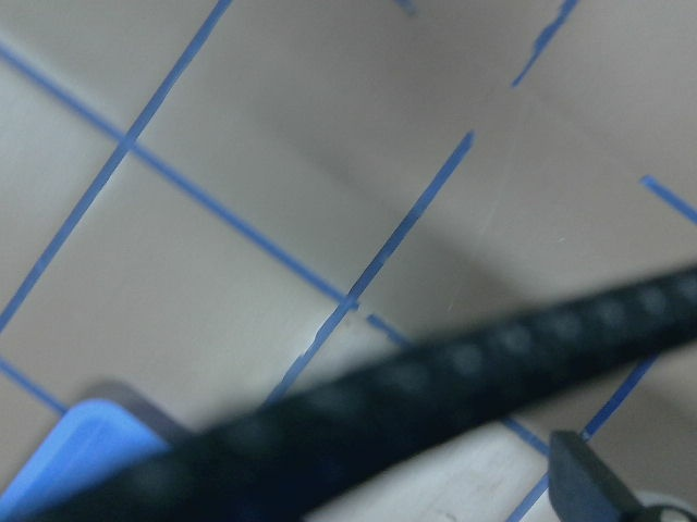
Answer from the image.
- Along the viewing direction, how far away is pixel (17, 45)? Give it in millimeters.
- Around 439 mm.
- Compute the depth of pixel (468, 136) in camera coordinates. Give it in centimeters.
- Looks like 43.2 cm.
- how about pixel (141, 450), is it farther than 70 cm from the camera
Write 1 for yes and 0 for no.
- 0
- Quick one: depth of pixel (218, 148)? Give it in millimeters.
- Close to 439 mm.
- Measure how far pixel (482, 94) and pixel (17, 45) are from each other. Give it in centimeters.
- I get 40.6 cm.
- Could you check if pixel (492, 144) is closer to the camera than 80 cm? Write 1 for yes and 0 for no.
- 1
